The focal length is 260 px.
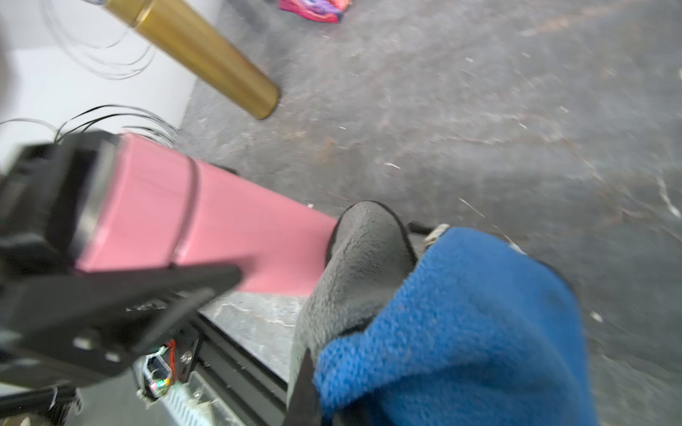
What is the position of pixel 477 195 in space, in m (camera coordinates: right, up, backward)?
(0.121, 0.015, -0.240)

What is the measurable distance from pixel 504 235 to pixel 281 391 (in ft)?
0.900

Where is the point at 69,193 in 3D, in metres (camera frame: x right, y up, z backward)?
(-0.126, 0.009, -0.113)

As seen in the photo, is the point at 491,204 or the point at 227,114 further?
the point at 227,114

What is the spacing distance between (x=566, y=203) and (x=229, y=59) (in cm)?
40.2

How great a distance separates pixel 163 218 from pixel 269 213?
2.13 inches

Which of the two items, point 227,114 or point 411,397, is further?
point 227,114

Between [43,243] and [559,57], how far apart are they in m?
0.361

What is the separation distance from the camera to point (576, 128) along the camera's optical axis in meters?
0.216

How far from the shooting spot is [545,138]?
8.84 inches

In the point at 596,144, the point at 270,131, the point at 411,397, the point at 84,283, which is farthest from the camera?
the point at 270,131

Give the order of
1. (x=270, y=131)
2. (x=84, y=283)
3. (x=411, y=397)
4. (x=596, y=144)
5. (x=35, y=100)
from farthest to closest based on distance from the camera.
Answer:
(x=35, y=100), (x=270, y=131), (x=596, y=144), (x=84, y=283), (x=411, y=397)

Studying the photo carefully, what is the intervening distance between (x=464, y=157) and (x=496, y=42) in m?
0.114

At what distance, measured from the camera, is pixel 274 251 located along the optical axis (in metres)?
0.149

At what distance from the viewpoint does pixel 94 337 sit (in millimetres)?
101

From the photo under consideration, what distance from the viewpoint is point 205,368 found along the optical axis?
371 mm

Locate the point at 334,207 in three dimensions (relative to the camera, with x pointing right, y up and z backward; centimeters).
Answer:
(-0.9, 0.6, -31.7)

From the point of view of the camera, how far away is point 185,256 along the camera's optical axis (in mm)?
115

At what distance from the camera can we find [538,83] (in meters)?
0.236

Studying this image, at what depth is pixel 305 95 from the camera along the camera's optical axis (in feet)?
1.290

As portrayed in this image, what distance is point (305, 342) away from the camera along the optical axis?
8.6 centimetres

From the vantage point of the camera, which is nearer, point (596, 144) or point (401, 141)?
point (596, 144)

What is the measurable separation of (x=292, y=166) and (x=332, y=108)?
93 mm
